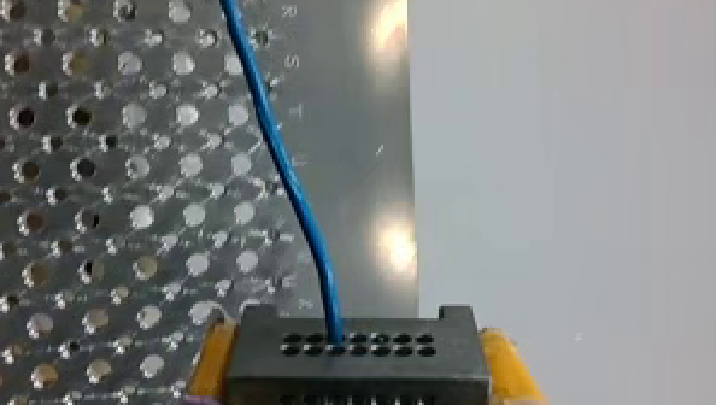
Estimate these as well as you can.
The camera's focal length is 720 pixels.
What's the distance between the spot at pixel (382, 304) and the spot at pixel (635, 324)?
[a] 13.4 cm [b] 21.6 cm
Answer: [a]
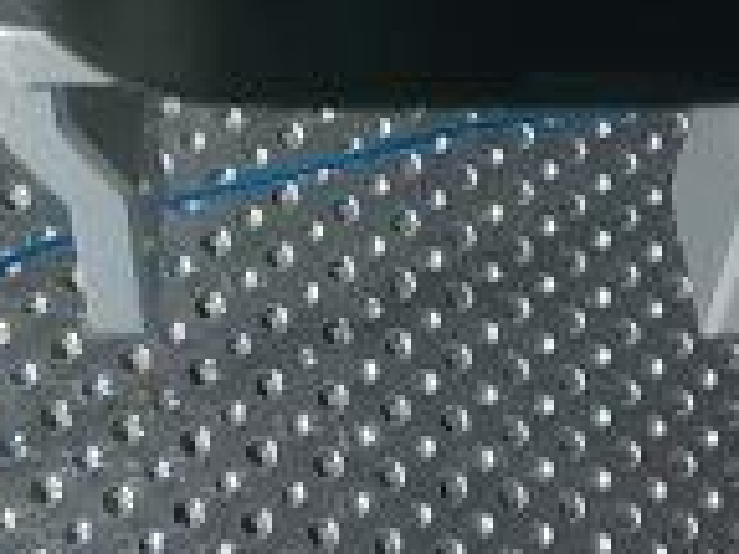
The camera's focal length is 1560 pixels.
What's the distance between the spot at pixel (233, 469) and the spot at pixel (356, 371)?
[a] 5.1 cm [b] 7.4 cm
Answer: [a]
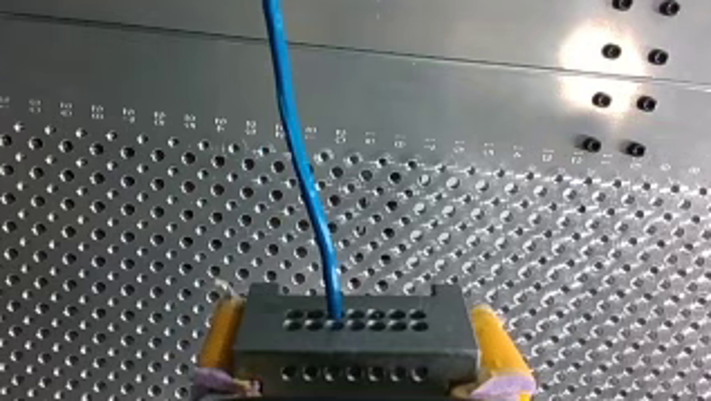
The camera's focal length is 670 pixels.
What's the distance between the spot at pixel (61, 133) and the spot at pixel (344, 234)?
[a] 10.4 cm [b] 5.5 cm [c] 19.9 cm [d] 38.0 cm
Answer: [c]
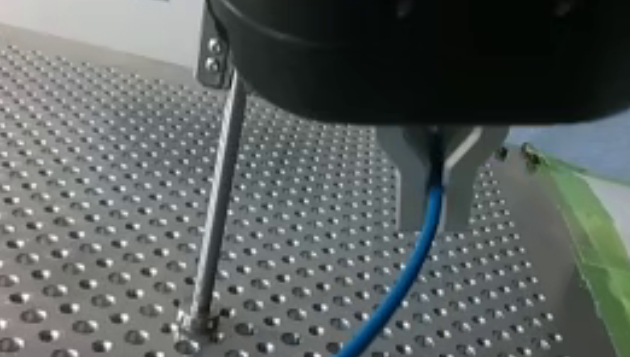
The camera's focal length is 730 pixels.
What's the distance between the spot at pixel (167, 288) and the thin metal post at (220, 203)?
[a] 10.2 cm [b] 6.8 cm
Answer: [b]
